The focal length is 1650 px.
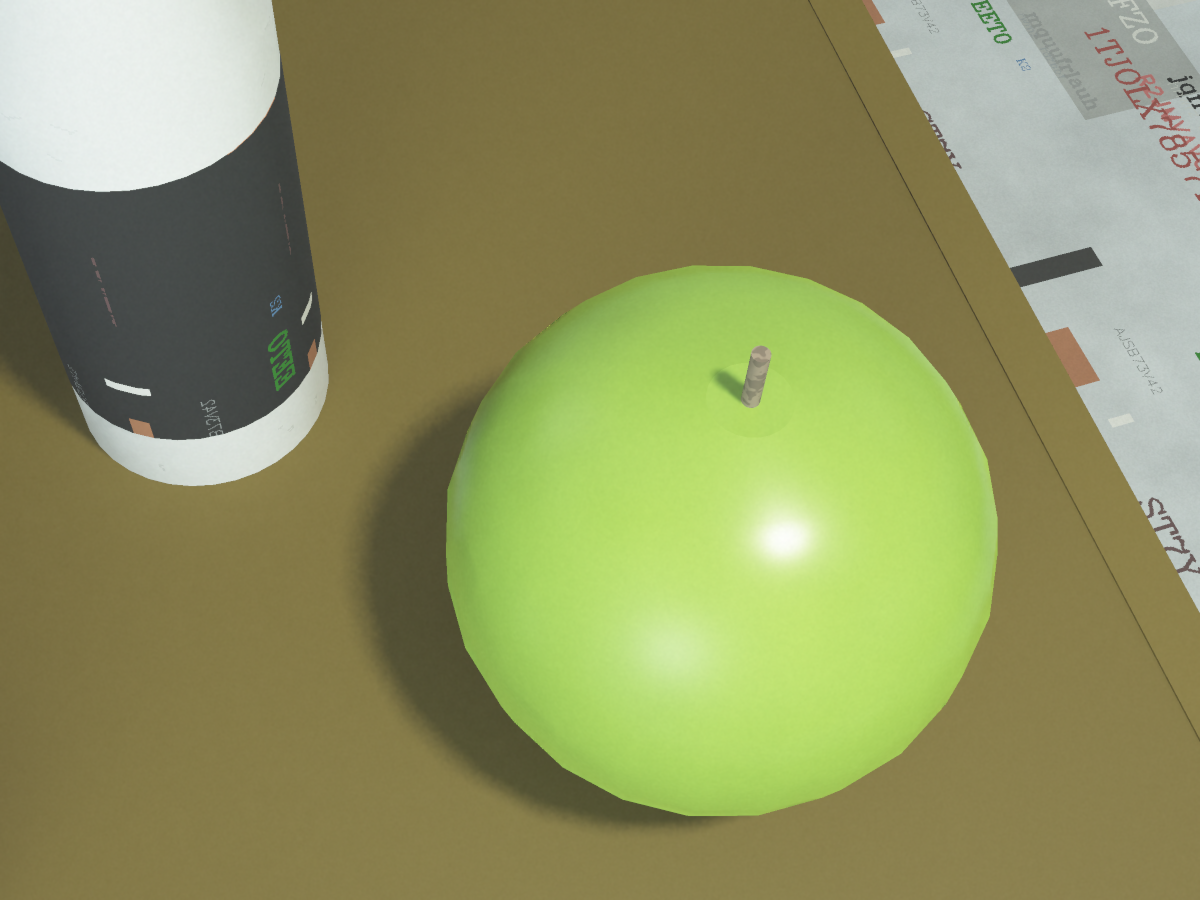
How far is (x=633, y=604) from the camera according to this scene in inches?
8.10

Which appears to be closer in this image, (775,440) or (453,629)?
(775,440)

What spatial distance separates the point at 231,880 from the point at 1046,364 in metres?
0.17

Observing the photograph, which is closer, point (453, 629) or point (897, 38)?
point (453, 629)

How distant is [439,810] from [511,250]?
0.11 meters

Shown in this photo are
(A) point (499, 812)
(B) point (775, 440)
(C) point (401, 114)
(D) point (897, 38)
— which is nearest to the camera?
(B) point (775, 440)

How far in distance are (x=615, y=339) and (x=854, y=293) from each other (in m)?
0.10

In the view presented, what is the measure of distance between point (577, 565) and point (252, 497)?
0.09m

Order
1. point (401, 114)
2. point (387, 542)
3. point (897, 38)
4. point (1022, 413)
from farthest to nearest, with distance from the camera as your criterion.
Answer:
point (897, 38) > point (401, 114) > point (1022, 413) > point (387, 542)

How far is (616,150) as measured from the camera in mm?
329

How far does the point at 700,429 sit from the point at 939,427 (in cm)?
3.4

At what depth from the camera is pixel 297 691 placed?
265 mm

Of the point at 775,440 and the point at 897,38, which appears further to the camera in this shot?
the point at 897,38

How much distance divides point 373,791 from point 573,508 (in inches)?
2.90

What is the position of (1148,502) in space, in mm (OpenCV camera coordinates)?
(181, 17, 546)

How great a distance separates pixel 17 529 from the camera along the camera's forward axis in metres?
0.28

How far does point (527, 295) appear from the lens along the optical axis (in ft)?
1.01

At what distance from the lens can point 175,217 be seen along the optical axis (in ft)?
0.74

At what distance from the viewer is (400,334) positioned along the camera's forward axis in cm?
30.3

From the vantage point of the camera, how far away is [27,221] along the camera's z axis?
0.755 ft

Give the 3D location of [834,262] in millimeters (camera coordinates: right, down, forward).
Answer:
(45, -36, 317)

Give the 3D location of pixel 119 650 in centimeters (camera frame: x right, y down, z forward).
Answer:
(-7.8, 3.2, 26.7)

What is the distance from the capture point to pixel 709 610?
0.669 feet
